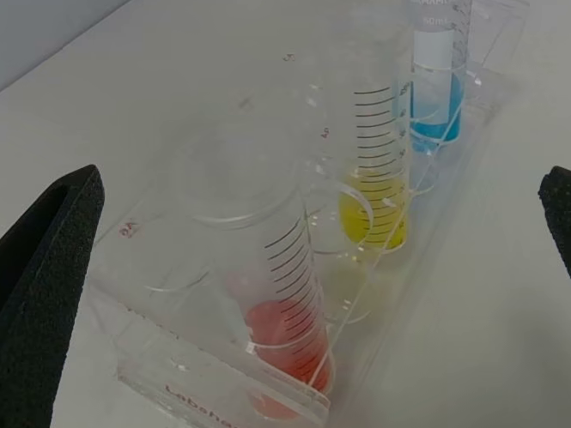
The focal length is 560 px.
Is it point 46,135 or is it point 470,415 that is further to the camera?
point 46,135

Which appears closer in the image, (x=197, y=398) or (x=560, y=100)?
(x=197, y=398)

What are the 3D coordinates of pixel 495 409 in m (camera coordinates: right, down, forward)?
(0.084, 0.079, 0.225)

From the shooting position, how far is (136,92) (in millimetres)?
342

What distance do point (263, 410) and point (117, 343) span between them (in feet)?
0.247

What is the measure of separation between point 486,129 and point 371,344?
0.533 feet

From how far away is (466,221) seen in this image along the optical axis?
11.25 inches

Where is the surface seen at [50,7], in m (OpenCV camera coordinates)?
(-0.151, -0.133, 0.348)

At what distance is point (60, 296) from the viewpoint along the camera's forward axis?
95 millimetres

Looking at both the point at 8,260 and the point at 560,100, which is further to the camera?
the point at 560,100

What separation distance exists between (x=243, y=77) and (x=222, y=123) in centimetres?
4.6

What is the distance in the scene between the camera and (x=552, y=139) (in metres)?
0.327

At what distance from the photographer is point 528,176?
1.010ft

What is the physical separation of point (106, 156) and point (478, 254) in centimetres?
20.3

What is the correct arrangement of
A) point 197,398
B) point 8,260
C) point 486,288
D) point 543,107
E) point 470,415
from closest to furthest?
point 8,260
point 197,398
point 470,415
point 486,288
point 543,107

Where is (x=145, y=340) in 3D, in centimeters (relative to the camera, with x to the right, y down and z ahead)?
(-5.3, 4.7, 20.8)

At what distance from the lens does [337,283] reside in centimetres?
25.3

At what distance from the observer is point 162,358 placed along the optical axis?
0.663 feet

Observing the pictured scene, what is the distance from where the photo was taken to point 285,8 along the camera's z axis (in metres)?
0.409

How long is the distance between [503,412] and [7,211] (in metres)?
0.250

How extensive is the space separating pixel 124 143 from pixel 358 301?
16.0 centimetres

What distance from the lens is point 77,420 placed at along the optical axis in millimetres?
216

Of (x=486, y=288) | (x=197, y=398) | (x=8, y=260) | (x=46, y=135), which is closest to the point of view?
(x=8, y=260)
